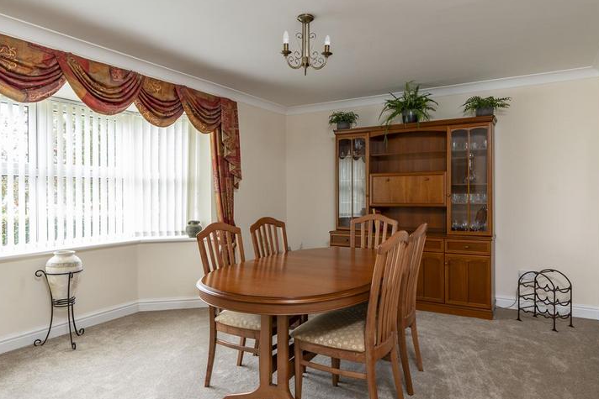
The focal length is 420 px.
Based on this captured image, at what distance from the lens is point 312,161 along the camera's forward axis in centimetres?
584

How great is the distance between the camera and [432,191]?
15.2ft

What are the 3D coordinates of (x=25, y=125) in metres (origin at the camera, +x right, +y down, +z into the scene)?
(-2.42, -0.66, 3.66)

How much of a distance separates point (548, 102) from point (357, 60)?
7.17 ft

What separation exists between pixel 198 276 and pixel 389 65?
10.0 ft

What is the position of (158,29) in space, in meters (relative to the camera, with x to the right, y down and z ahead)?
(-1.09, -1.31, 3.14)

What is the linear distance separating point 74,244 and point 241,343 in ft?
6.56

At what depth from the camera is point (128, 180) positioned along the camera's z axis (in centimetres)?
450

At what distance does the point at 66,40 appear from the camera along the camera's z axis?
10.7 feet

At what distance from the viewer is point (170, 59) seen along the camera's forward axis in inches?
152

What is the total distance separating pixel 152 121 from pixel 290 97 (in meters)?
1.95

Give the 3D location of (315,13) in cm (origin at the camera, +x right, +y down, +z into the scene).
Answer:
(11, -129, 279)

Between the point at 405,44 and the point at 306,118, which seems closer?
the point at 405,44

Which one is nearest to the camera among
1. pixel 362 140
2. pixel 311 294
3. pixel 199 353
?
pixel 311 294

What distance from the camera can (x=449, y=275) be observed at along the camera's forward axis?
445cm

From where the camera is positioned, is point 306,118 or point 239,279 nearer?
point 239,279

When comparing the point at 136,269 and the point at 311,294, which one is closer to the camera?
the point at 311,294

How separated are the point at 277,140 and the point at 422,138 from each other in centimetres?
201

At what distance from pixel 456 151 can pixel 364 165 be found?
108 centimetres

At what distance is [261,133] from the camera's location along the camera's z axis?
5551mm

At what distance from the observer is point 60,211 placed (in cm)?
396

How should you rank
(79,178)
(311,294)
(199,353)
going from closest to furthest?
(311,294) < (199,353) < (79,178)

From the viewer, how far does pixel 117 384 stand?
113 inches
